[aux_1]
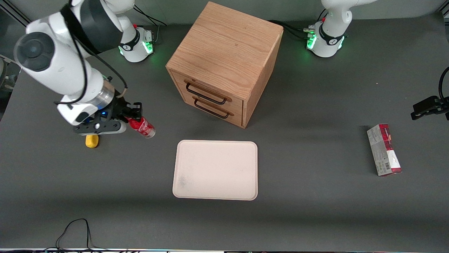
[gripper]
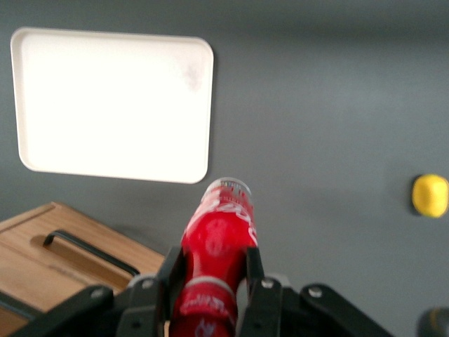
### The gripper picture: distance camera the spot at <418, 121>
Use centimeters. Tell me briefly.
Depth: 50.9 centimeters.

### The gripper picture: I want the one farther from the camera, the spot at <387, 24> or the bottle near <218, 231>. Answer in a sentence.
The spot at <387, 24> is deeper.

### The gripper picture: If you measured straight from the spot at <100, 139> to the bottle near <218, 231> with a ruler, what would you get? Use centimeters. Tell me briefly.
45.1 centimeters

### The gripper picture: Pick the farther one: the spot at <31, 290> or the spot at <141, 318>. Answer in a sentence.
That would be the spot at <31, 290>.

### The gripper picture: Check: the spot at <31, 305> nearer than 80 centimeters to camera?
yes

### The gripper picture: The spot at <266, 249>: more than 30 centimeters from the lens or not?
yes

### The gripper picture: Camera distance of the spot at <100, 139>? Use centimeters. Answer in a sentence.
The depth is 53.2 centimeters.

